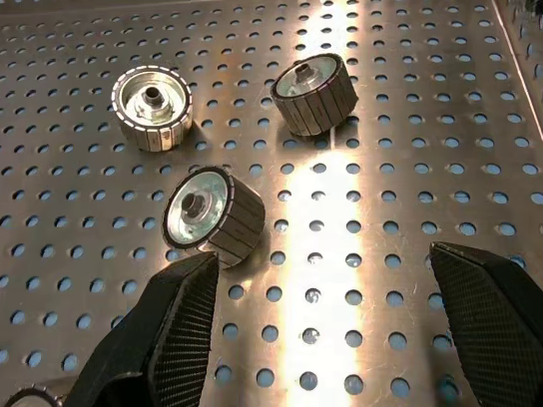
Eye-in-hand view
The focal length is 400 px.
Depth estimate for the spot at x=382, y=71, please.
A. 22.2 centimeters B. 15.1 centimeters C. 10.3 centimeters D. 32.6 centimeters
A
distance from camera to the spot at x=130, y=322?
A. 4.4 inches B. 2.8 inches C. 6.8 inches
B
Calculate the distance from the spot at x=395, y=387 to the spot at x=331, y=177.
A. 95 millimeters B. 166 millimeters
A
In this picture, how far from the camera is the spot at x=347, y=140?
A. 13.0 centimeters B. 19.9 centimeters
B
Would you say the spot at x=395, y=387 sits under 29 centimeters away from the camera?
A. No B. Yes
B
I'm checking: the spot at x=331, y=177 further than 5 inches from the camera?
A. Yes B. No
A
